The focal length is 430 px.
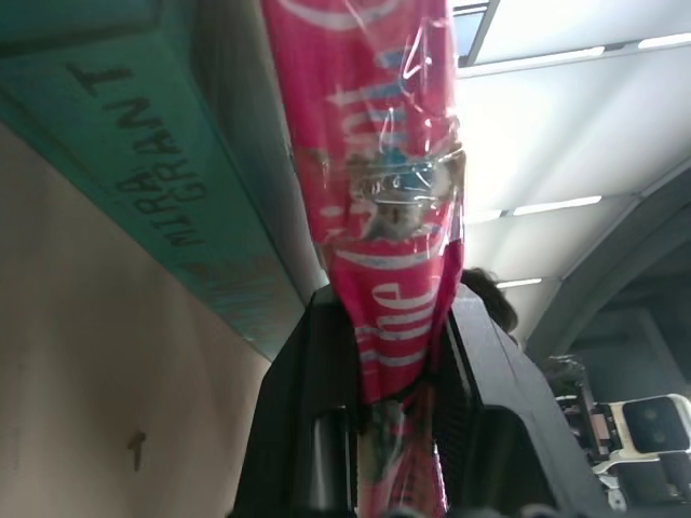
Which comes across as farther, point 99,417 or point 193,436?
point 193,436

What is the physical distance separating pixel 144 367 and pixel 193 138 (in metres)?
0.06

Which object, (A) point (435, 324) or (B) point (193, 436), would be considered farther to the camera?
(B) point (193, 436)

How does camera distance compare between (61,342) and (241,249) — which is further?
(241,249)

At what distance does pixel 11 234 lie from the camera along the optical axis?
0.07m

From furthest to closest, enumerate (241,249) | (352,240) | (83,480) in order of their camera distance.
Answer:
(241,249) → (83,480) → (352,240)

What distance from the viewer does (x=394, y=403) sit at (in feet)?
0.23

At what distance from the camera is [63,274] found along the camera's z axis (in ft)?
0.26

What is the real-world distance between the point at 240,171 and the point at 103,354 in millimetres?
50

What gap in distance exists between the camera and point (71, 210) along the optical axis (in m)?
0.08

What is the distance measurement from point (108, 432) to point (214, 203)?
5.5cm

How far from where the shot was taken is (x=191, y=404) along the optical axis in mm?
129

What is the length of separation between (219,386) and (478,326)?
0.11m

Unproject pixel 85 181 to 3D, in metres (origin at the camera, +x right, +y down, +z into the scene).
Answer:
(-0.051, -0.016, 0.083)

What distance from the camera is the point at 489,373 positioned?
2.45 inches

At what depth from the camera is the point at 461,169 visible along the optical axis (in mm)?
62

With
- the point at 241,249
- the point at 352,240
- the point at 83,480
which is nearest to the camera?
the point at 352,240

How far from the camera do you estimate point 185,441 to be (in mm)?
123

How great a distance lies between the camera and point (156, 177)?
0.08m

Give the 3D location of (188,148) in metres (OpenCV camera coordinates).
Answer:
(-0.028, -0.021, 0.077)

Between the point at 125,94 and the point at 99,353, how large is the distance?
0.05m

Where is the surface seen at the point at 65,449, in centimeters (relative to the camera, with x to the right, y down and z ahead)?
(-5.3, 3.5, 7.9)

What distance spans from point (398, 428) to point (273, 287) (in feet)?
0.24
